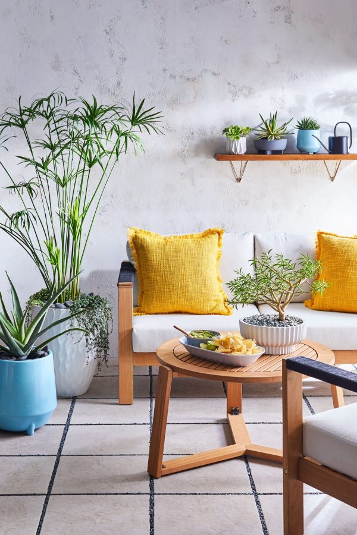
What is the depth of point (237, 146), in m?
3.66
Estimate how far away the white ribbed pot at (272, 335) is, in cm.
232.4
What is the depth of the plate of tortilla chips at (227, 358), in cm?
225.0
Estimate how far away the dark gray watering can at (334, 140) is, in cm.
366.8
